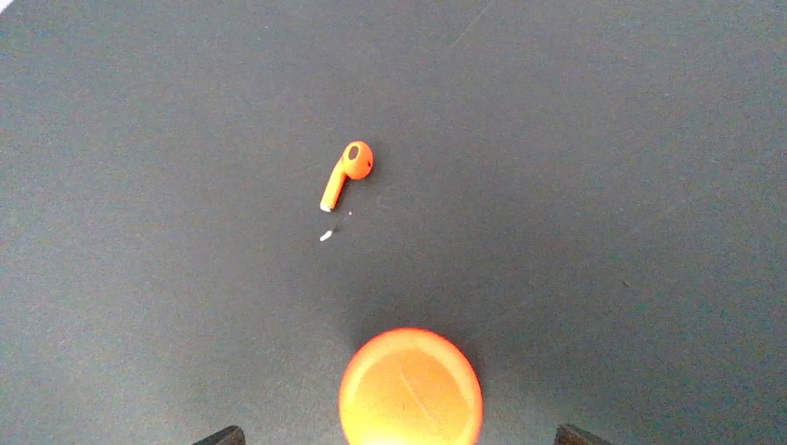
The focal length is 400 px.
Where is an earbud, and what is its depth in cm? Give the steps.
Pixel: (354, 166)
Edge pixels: (327, 210), (366, 145)
Size in the image = √((366 − 327)² + (210 − 145)²) = 76 px
Real size ≈ 3.2 cm
Depth = focal length × real size ÷ size in the image = 400 × 3.2 ÷ 76 = 16.8 cm
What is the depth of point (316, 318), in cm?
16.6
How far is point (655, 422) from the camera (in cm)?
13.5
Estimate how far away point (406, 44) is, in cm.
19.2
